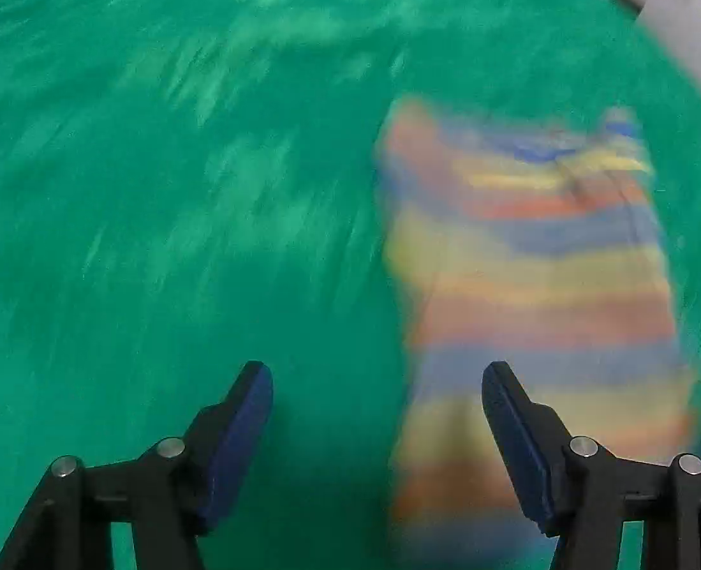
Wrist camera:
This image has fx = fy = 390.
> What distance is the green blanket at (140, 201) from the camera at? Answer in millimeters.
183 mm.
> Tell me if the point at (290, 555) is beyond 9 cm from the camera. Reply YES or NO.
YES.
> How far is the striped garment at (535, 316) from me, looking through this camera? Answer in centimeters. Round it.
18 cm.
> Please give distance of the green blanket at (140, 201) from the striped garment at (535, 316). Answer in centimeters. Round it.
21 cm.
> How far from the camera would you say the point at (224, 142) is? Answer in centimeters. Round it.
21 cm.
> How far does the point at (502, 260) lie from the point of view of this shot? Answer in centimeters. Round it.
19 cm.
